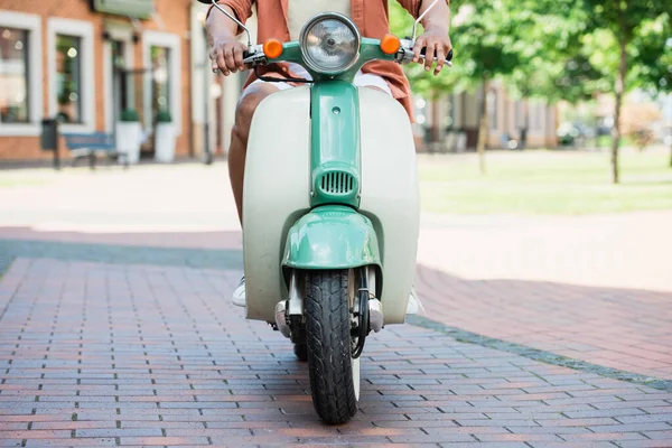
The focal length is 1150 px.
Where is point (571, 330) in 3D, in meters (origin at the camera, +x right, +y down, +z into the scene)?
(1.21, 0.55, 5.93)

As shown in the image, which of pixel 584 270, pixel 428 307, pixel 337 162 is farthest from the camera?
pixel 584 270

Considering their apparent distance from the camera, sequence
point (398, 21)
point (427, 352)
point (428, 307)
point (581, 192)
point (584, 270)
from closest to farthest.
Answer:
point (427, 352), point (428, 307), point (584, 270), point (581, 192), point (398, 21)

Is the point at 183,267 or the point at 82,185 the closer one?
the point at 183,267

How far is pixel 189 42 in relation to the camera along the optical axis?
32.5m

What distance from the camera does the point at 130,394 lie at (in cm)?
435

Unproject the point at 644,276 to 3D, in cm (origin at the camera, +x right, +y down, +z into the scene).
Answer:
(215, 36, 805)

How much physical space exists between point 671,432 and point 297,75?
1.82m

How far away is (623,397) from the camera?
4.39 metres

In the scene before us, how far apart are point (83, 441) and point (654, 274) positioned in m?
5.42

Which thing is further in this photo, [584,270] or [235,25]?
[584,270]

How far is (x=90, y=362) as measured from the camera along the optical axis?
498cm

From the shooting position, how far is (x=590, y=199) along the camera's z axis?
15.4m

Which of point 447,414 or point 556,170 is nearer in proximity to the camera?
point 447,414

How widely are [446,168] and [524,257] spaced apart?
18698 mm

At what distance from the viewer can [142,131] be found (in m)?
30.5

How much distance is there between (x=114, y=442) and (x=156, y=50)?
28686mm

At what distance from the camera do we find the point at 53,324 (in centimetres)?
595

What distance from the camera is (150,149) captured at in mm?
31438

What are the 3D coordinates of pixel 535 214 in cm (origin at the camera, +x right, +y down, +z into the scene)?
(230, -11, 1330)

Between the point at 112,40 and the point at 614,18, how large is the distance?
14520mm

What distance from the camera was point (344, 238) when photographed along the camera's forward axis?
3588 millimetres

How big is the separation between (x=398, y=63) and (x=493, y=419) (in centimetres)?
132
